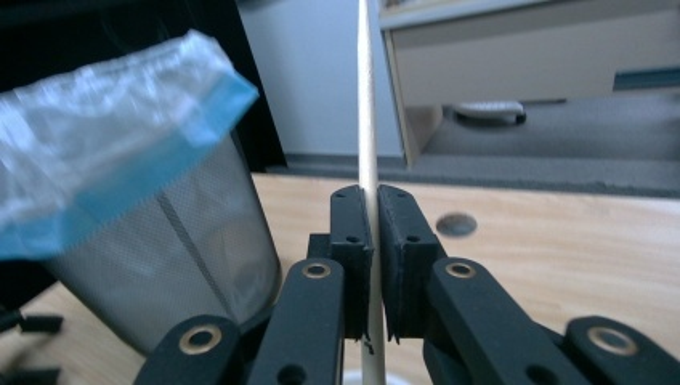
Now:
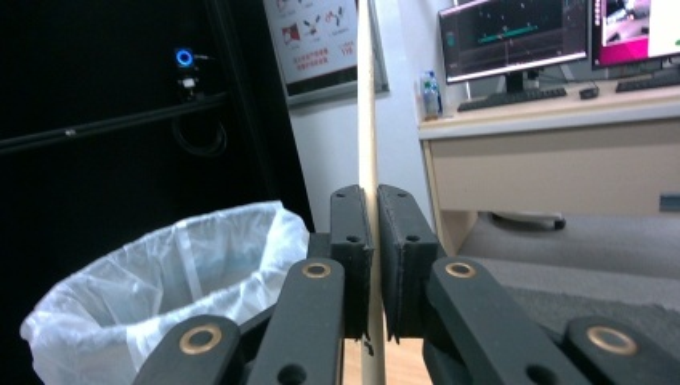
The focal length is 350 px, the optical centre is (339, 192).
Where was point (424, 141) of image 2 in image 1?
[385, 32]
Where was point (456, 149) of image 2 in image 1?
[419, 38]
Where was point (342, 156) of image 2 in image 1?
[300, 55]
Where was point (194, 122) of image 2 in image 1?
[128, 17]
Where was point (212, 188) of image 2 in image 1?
hidden
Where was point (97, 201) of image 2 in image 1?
hidden
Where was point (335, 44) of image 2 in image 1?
out of view
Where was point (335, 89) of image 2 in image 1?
out of view
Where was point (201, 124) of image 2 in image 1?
[136, 20]
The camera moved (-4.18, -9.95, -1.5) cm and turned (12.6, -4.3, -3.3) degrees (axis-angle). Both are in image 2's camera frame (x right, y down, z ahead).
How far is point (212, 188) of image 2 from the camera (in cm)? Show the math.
Match in image 1: hidden, so can't triangulate
Depth ≈ 162.9 cm
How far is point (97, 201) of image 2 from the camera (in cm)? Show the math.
Match in image 1: hidden, so can't triangulate
Depth ≈ 125.2 cm
